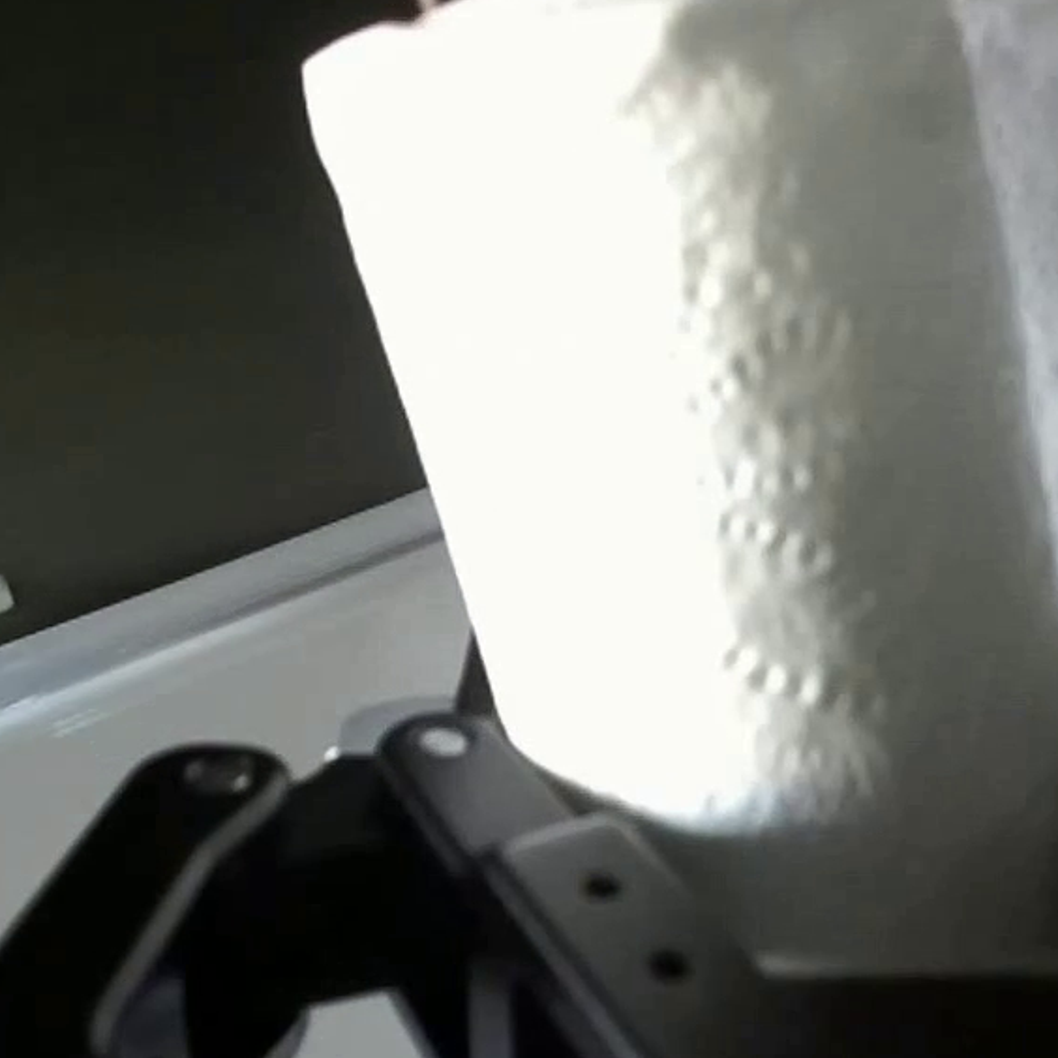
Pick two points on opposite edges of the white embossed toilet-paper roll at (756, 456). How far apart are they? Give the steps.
Real size ≈ 5.6 cm
Edge pixels: (442, 514), (1025, 408)
Size in pixels = √((1025 − 442)² + (514 − 408)²) = 593 px
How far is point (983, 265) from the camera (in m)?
0.12
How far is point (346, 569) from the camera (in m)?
0.44
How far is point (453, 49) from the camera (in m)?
0.12
